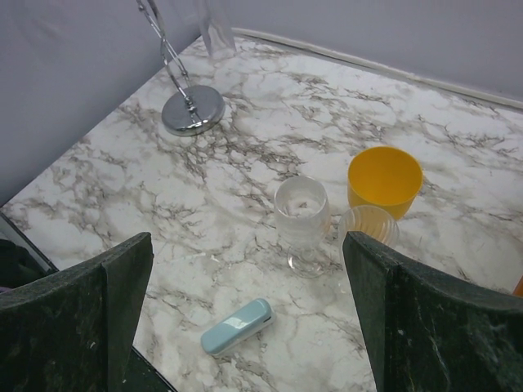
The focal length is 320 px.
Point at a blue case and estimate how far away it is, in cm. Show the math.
Pixel: (255, 316)
Edges: (203, 348), (269, 307)
Apparent span = sqrt((269 - 203)**2 + (348 - 307)**2) = 78 px
True span ~ 10.4 cm
Depth = focal length * true span / apparent span = 320 * 10.4 / 78 = 42.7 cm
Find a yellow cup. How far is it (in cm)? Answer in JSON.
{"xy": [386, 175], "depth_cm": 40.2}
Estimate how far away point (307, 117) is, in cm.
66.7
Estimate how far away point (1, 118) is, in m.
0.655
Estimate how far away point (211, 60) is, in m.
0.839
